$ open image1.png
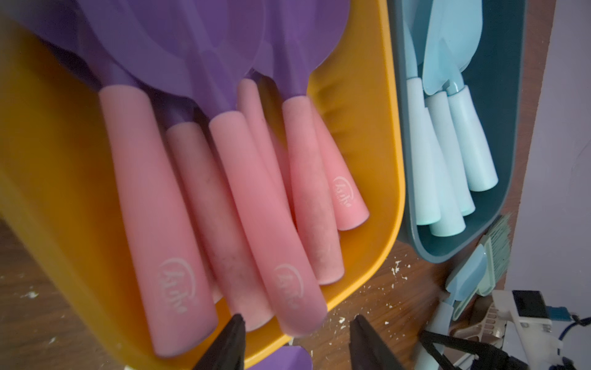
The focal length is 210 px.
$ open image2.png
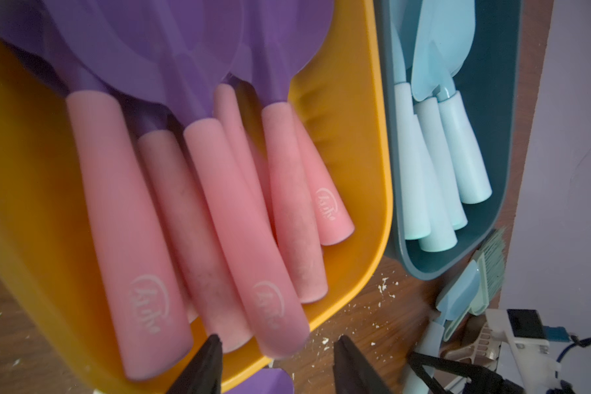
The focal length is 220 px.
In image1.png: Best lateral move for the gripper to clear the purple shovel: right.
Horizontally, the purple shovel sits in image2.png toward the left.
